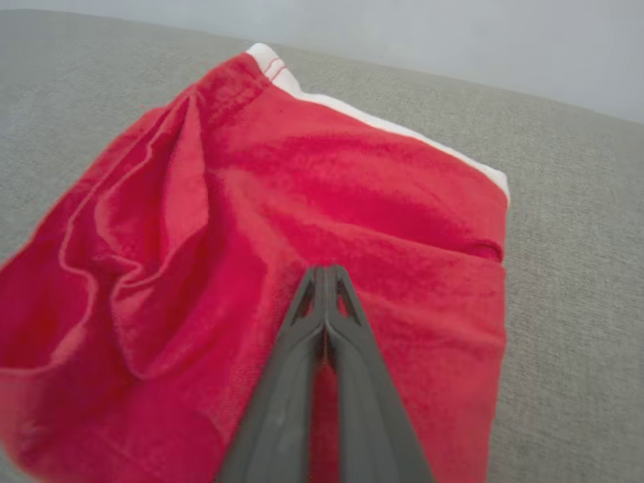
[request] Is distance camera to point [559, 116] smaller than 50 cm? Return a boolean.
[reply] True
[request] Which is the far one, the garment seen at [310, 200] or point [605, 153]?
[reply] point [605, 153]
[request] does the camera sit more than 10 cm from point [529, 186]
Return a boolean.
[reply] True
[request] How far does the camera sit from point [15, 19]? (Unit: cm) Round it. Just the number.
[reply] 37
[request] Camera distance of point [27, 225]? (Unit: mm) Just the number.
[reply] 182
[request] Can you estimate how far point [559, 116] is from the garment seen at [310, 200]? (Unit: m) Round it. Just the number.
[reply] 0.22
